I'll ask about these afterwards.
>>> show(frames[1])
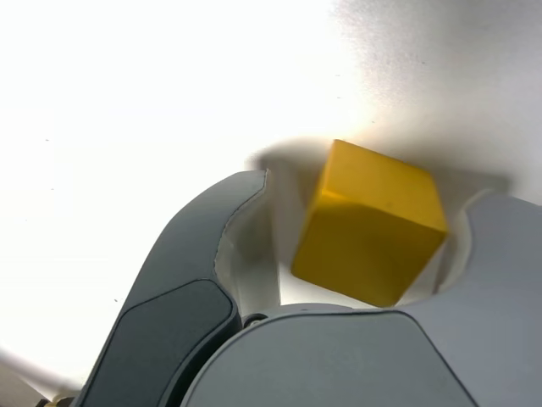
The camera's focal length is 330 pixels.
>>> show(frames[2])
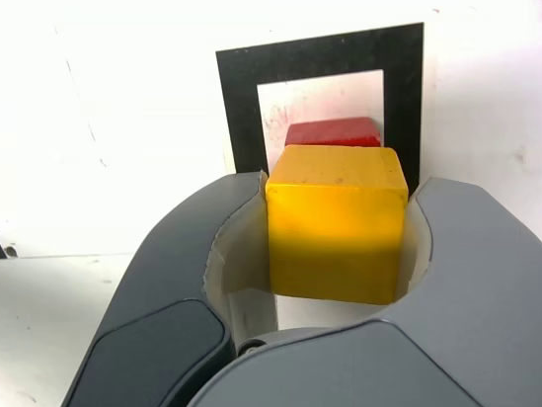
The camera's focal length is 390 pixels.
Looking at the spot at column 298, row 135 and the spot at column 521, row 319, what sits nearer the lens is the spot at column 521, row 319.
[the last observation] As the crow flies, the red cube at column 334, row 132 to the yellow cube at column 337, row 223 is 0.080m.
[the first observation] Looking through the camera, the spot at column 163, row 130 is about 0.150m away.
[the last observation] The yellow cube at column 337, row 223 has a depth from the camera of 0.107m.
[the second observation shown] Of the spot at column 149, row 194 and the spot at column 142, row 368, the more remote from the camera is the spot at column 149, row 194.
